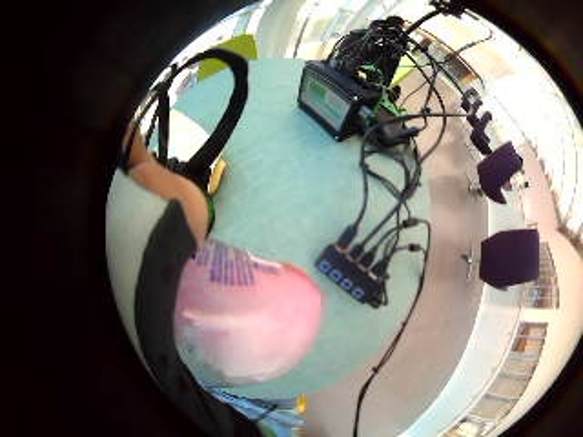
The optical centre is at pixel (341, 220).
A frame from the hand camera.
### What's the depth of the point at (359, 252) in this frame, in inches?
7.2 in

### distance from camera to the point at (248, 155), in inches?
7.3 in

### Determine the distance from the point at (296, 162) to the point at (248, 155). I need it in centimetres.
7.8 cm

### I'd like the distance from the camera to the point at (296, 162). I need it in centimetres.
20.4 cm

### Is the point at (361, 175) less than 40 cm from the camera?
yes

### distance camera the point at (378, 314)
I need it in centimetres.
21.2 cm

